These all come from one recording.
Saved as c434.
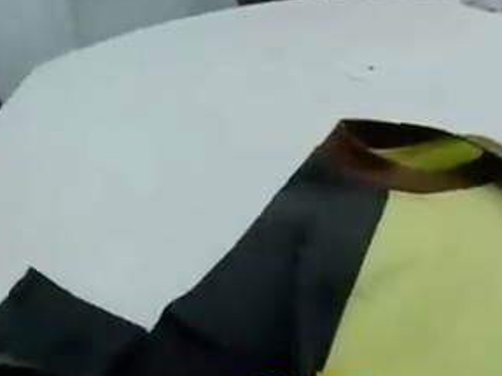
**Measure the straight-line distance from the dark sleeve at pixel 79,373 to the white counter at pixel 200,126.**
21.2 cm.

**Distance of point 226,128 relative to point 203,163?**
4.8 cm.

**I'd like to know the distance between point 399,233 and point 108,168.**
20.6 cm.

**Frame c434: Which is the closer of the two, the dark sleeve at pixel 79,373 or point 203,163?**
The dark sleeve at pixel 79,373.

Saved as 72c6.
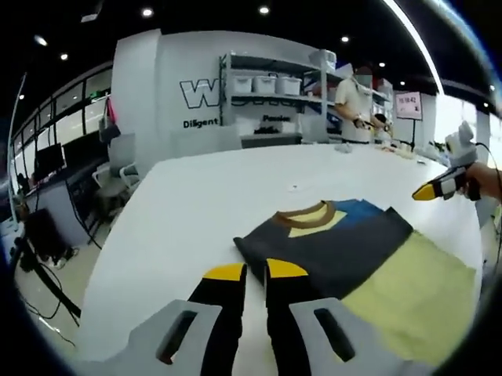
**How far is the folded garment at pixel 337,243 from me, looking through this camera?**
22.7 cm.

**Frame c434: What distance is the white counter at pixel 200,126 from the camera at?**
29.4 cm.

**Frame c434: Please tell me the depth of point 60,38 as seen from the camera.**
204.4 cm.

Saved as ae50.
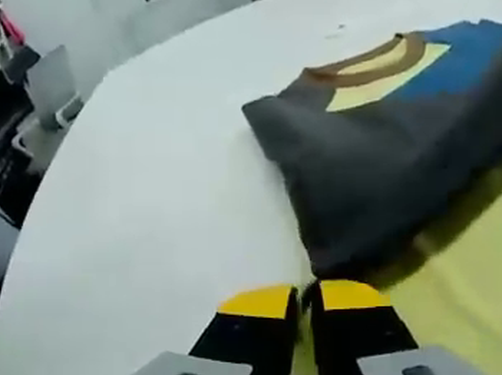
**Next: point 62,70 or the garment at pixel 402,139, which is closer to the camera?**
The garment at pixel 402,139.

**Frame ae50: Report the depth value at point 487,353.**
7.2 cm.

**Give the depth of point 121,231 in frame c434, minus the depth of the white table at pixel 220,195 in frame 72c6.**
-21.0 cm.

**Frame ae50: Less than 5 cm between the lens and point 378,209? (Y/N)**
N.

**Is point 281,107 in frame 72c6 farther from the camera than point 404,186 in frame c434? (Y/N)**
Y.

